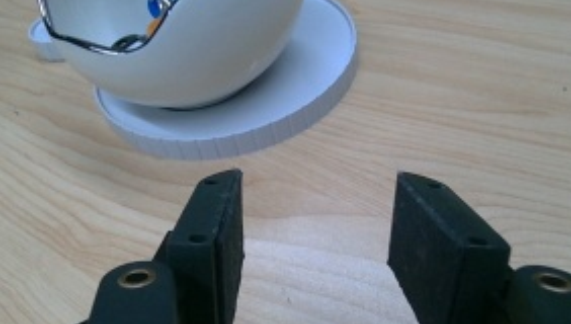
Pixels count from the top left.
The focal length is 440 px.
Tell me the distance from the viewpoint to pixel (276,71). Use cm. About 25.9cm
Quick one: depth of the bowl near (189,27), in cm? About 18.4cm
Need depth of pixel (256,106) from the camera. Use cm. About 24.1cm
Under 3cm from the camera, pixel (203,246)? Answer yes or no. No
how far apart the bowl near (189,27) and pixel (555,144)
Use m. About 0.178m
